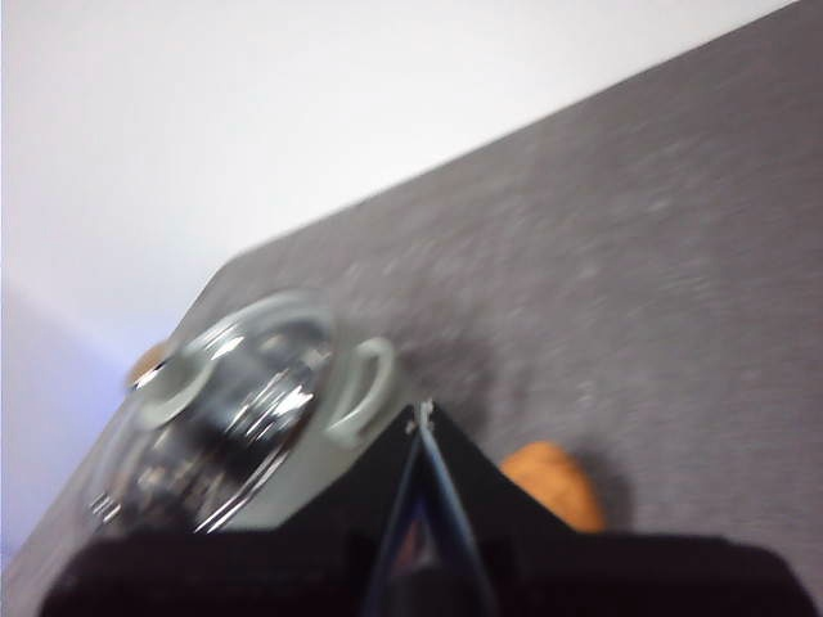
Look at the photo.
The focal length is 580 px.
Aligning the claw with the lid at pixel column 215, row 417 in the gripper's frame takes 17.4 cm left and 19.4 cm down.
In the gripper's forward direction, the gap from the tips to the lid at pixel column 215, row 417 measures 31.1 cm.
